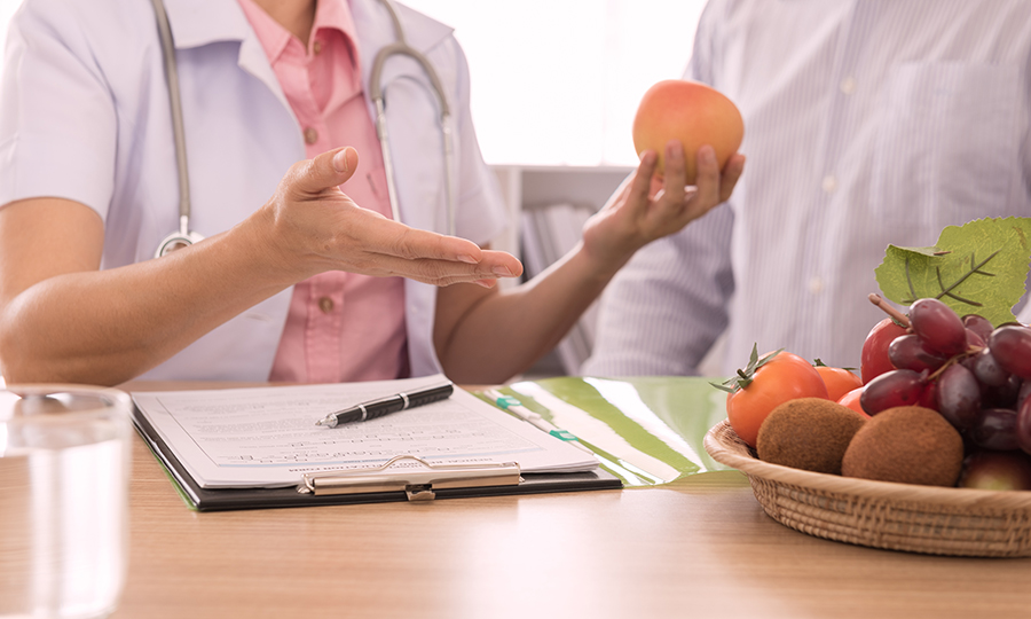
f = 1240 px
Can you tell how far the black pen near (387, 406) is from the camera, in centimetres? 77.7 cm
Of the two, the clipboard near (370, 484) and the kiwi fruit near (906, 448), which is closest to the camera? the kiwi fruit
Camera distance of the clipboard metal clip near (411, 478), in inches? 25.4 in
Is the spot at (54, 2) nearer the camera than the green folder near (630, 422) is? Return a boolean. false
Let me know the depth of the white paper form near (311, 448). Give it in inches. 27.3 in
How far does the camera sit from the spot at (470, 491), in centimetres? 65.0 cm
